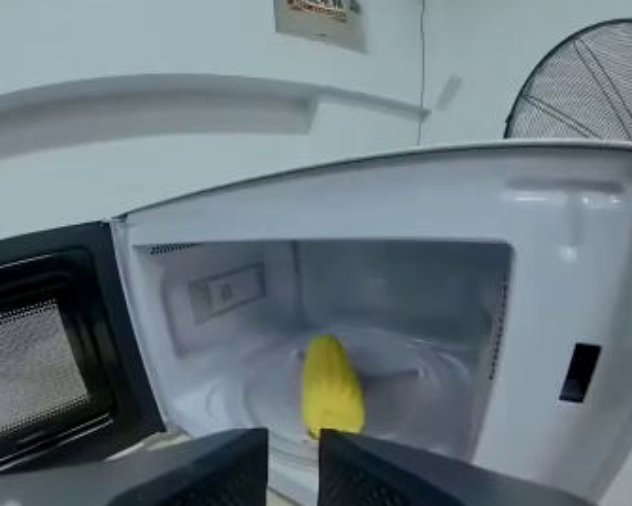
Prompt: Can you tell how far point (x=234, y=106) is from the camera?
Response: 1.082 metres

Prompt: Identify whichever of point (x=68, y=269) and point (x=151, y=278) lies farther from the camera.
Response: point (x=151, y=278)

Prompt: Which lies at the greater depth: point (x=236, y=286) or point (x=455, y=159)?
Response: point (x=236, y=286)

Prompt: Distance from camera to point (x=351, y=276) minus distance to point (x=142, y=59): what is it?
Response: -0.305 metres

